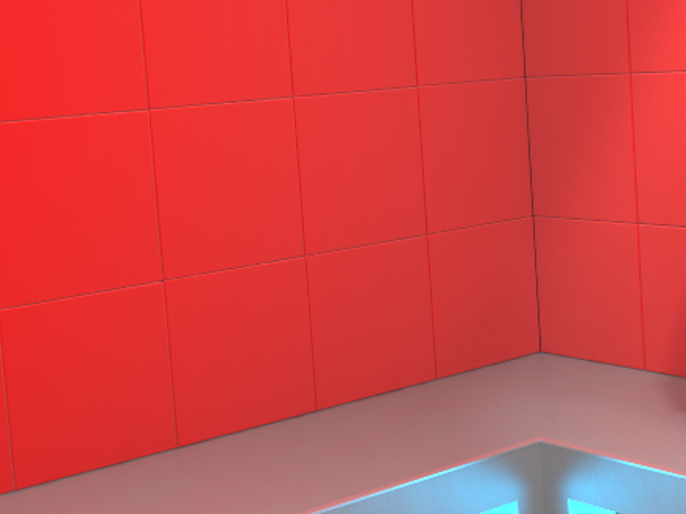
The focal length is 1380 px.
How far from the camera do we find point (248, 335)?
14.0ft

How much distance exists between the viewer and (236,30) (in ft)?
13.6

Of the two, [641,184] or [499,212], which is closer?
[641,184]

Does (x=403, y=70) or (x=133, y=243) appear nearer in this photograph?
(x=133, y=243)

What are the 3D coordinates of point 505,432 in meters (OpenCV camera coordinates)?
(0.48, 0.51, 4.03)

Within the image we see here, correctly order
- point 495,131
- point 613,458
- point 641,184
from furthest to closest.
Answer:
point 495,131
point 641,184
point 613,458

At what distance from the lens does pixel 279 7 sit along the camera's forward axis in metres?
4.24

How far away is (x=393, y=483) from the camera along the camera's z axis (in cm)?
363

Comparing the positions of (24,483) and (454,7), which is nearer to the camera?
(24,483)

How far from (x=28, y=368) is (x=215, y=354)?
59 centimetres

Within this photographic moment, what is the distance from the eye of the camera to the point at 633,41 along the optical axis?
4.44 meters

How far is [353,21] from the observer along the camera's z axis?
14.5 feet

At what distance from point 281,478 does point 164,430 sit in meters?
0.51

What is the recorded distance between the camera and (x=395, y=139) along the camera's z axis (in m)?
4.55

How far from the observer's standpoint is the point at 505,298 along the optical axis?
4894mm

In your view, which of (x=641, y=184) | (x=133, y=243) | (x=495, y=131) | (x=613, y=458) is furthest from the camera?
(x=495, y=131)

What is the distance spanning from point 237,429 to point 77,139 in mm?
1022

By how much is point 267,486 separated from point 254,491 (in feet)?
0.15

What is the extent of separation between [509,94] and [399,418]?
1.27 meters

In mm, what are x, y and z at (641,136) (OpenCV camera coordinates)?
(980, -396, 4471)

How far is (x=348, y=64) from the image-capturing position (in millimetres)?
4410

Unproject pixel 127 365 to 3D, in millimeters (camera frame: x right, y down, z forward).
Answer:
(-614, 308, 4028)

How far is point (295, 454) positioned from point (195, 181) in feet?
2.79
